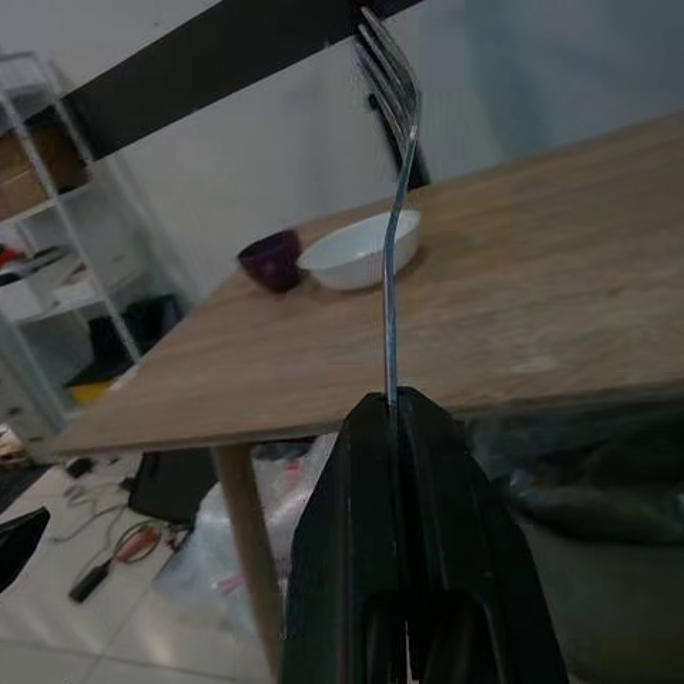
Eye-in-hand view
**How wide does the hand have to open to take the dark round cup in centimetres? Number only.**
6.8

